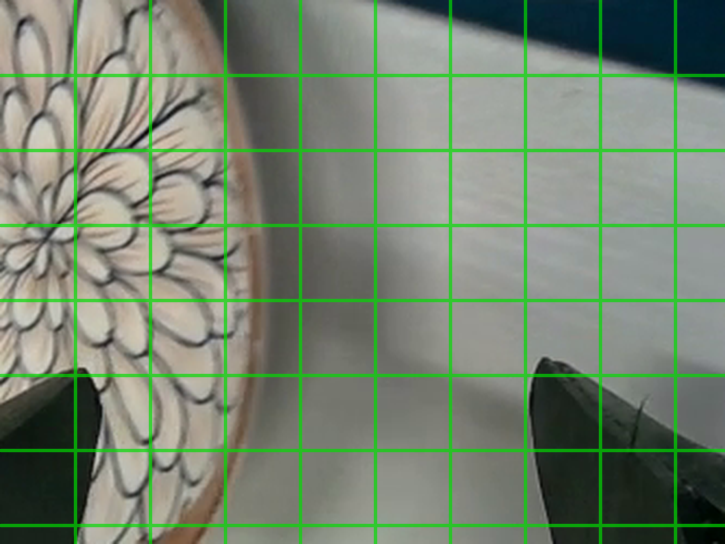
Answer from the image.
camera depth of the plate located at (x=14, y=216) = 260 mm
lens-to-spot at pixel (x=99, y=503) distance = 253 mm
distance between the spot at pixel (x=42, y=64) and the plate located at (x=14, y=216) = 48 mm
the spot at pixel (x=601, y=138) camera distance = 168 mm
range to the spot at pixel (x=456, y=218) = 187 mm
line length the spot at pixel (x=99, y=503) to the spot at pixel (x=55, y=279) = 68 mm
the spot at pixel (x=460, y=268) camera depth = 188 mm
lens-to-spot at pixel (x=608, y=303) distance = 172 mm
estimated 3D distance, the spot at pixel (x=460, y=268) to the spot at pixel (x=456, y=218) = 11 mm
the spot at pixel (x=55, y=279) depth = 253 mm
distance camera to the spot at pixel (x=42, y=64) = 242 mm
